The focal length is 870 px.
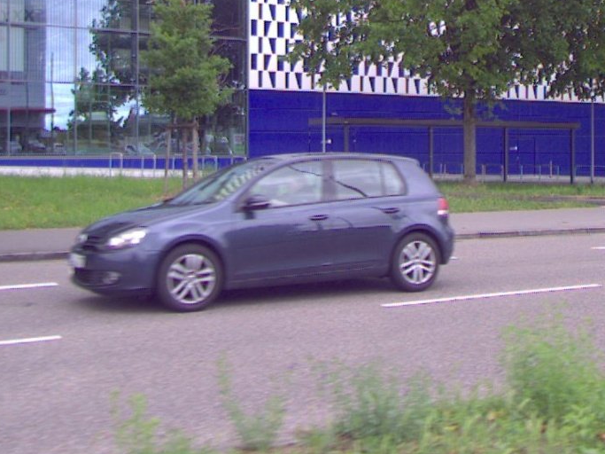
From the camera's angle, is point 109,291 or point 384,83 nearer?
point 109,291

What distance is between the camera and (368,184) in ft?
30.5

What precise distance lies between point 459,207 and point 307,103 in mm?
32678

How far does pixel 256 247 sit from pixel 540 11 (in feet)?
73.9

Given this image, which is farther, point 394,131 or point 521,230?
point 394,131

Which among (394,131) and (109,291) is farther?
(394,131)

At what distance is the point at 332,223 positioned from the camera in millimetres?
9001

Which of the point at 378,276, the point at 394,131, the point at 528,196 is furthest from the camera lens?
the point at 394,131

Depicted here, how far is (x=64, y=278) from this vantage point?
1043 cm

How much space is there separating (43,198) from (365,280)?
1156 cm

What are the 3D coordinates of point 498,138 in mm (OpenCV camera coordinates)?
(10999, -4734, 48359)

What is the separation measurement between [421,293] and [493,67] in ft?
74.5

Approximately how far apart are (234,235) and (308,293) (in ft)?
3.57

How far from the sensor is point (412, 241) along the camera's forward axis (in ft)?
30.9

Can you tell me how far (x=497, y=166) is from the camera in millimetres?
39443

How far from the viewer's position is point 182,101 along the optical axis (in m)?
21.1

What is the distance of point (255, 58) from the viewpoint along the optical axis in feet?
132

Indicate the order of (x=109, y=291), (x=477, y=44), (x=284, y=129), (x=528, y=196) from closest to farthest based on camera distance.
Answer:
1. (x=109, y=291)
2. (x=528, y=196)
3. (x=477, y=44)
4. (x=284, y=129)

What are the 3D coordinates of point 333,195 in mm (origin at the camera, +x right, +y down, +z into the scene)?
(342, -333, 9377)

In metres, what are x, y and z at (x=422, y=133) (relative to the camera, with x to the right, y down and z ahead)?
(6.32, -4.74, 45.56)

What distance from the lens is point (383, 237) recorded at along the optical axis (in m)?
9.28

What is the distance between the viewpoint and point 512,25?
30389mm

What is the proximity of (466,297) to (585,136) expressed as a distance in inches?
1833
